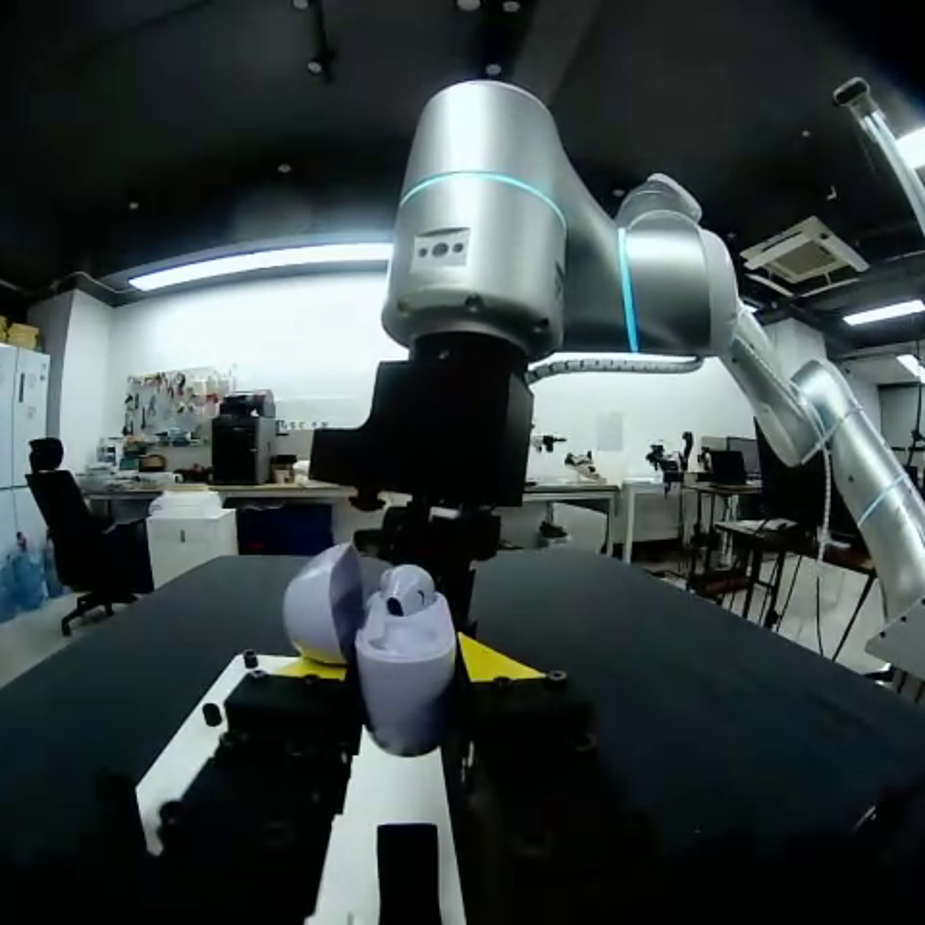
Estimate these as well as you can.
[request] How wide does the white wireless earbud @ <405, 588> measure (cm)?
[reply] 1.4
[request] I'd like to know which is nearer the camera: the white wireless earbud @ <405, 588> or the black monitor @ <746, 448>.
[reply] white wireless earbud
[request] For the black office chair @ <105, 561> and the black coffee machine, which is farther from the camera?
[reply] black coffee machine
